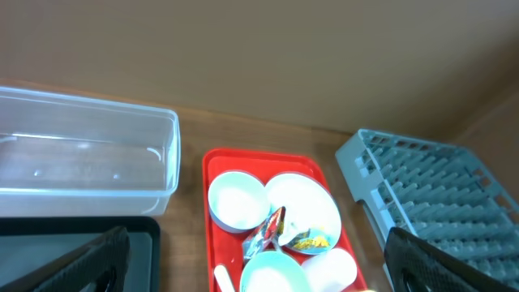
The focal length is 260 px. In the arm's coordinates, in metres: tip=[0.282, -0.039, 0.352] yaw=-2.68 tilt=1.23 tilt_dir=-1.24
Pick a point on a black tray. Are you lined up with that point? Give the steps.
Black tray: at (38, 239)
Where the gripper would land if it went straight down: below the picture
Error right in the picture ≈ -0.205 m
Error up in the picture ≈ 0.116 m
Picture right, in the arm's axes = (cos(yaw), sin(yaw)) = (cos(-2.68), sin(-2.68)) = (-0.895, -0.445)
Picture up, in the arm's axes = (-sin(yaw), cos(yaw)) = (0.445, -0.895)
Move = error right · picture right + error up · picture up = -0.205 · (-0.895, -0.445) + 0.116 · (0.445, -0.895) = (0.235, -0.013) m
Goal = tip + move = (0.282, -0.039) + (0.235, -0.013) = (0.517, -0.052) m
Length of the move = √(0.235² + (-0.013)²) = 0.235 m
Lined up (within 0.02 m)? 0.235 ≥ 0.02, so no
